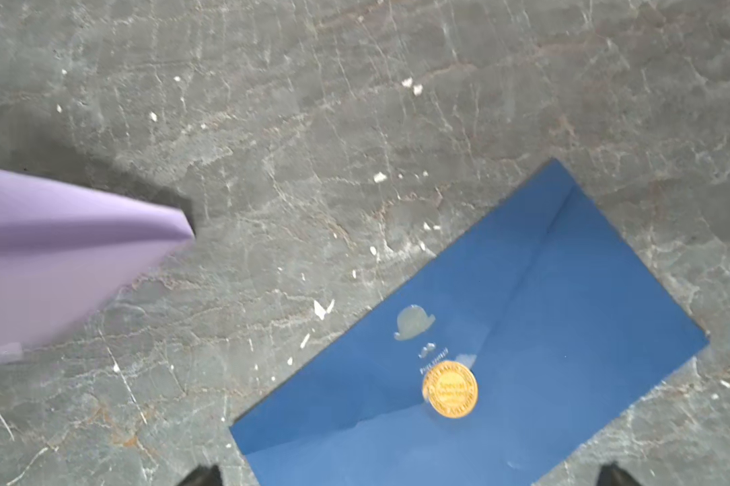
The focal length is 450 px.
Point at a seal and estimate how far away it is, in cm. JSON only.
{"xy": [451, 390], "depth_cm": 22.8}
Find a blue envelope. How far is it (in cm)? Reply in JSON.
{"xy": [491, 349], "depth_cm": 22.9}
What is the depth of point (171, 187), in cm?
27.4
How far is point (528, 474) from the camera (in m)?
0.218
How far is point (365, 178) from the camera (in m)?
0.255
